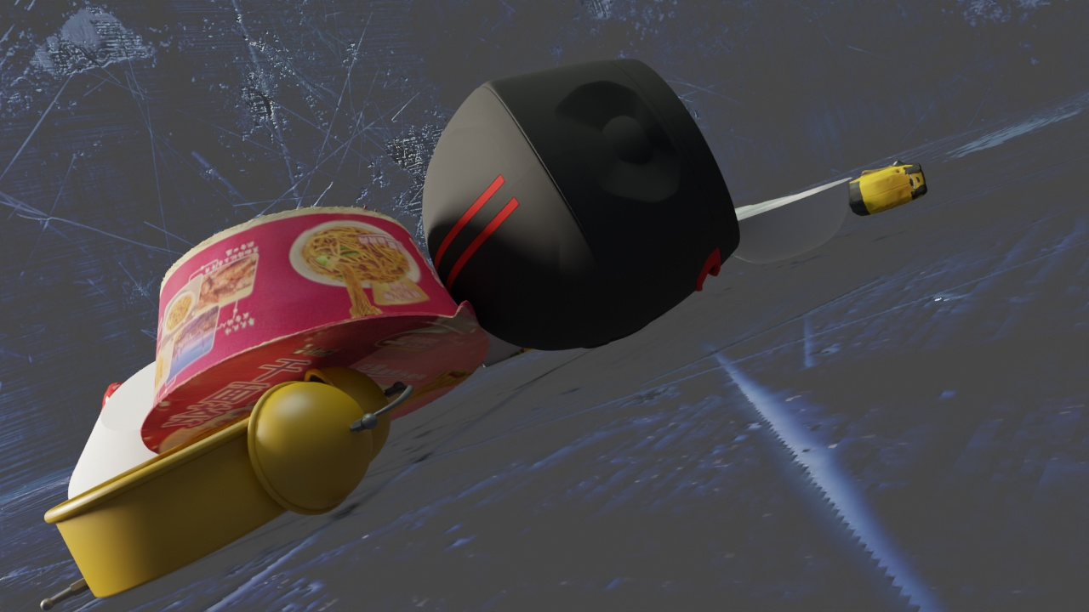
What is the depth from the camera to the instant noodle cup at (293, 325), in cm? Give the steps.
Opposite edges: (154, 384), (486, 334)
Actual size across the line of sight: about 18.1 cm
Size in pixels = sqrt((486 - 154)^2 + (384 - 334)^2) = 336 px
Focal length: about 780 px
Depth = focal length * actual size / size in pixels = 780 * 18.1 / 336 = 42.0 cm
